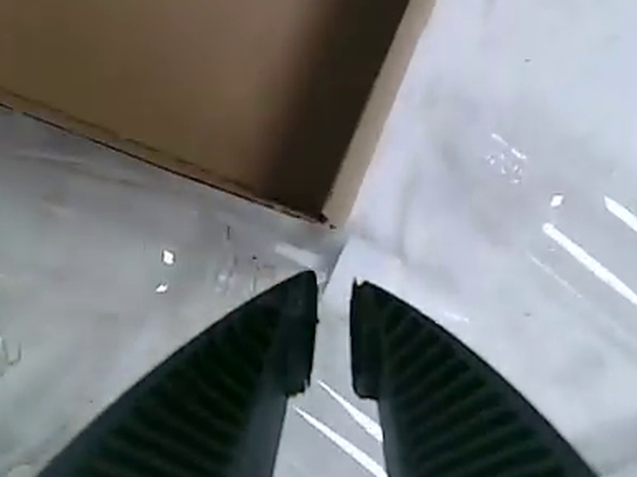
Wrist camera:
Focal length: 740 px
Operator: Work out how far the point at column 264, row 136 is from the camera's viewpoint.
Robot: 22.2cm
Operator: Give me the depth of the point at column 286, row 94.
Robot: 22.2cm
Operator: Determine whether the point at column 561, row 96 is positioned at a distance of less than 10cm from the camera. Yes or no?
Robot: No
